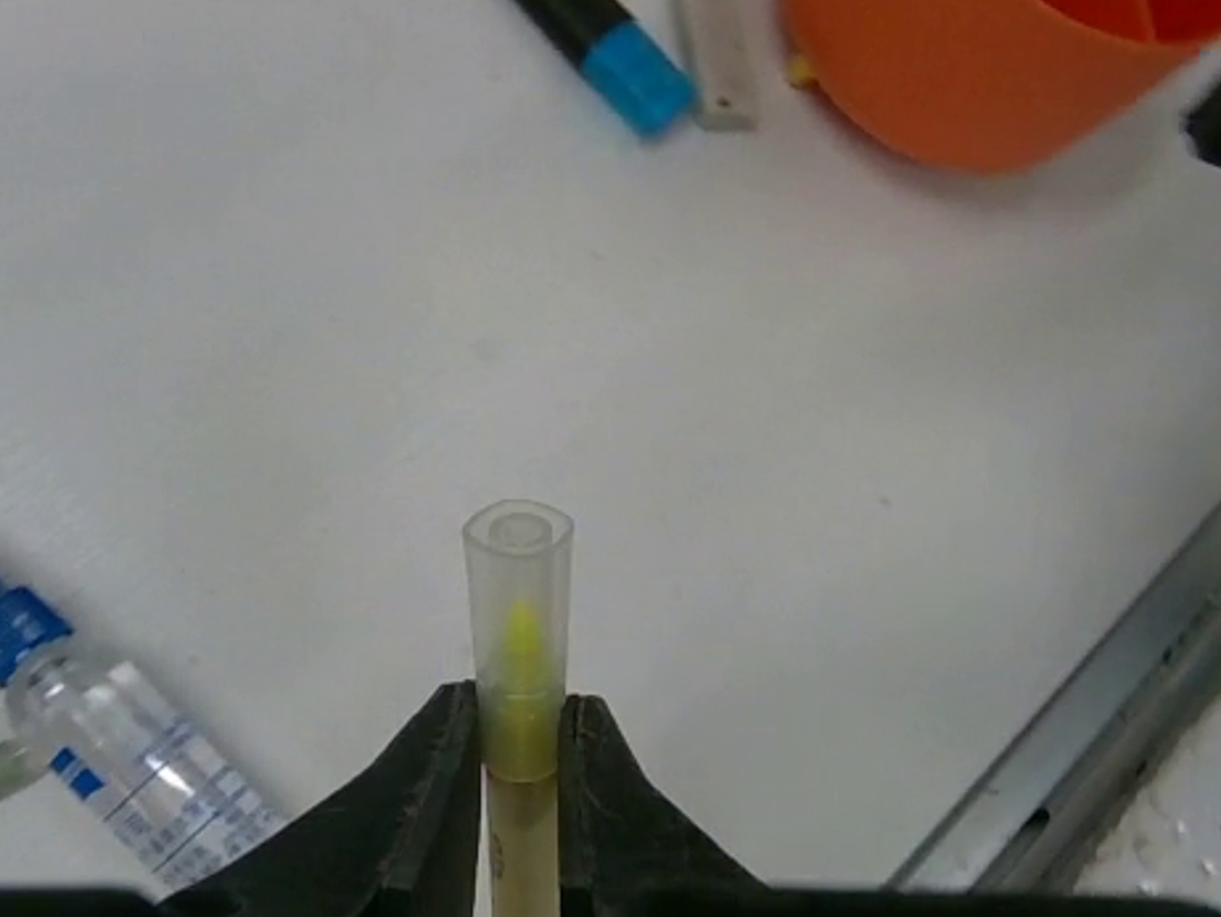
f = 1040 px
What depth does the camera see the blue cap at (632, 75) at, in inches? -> ~13.4 inches
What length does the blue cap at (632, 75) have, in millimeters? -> ~36 millimeters
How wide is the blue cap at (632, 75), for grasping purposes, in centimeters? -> ~2.3 centimeters
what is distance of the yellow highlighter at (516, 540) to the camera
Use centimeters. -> ~12.7 centimeters
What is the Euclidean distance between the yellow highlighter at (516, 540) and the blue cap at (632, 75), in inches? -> ~10.7 inches
